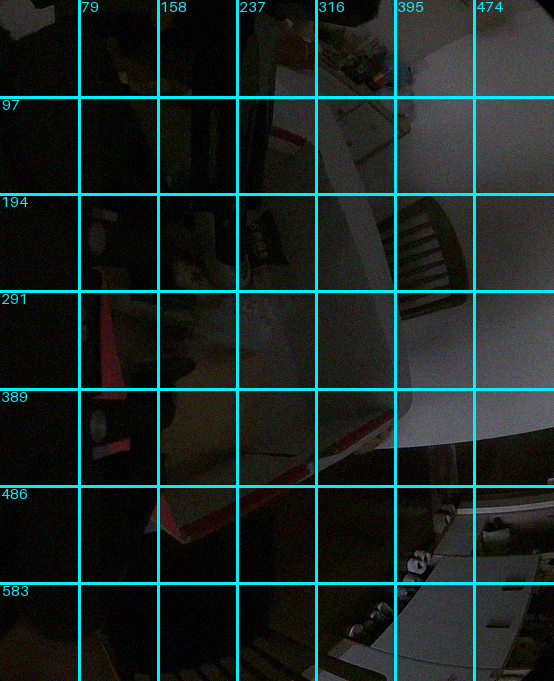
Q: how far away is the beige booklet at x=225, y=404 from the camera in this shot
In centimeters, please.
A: 21.6
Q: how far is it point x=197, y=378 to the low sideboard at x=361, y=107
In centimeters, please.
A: 117.0
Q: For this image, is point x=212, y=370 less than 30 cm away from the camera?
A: Yes
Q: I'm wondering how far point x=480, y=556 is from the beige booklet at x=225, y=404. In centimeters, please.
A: 240.1
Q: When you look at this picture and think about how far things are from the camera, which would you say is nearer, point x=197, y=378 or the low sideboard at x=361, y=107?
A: point x=197, y=378
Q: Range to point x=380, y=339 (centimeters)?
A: 25.3
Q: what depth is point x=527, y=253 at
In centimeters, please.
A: 76.7
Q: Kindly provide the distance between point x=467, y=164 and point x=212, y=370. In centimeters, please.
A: 124.8
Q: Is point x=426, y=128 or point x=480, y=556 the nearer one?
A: point x=426, y=128
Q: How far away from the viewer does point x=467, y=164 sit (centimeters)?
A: 88.8
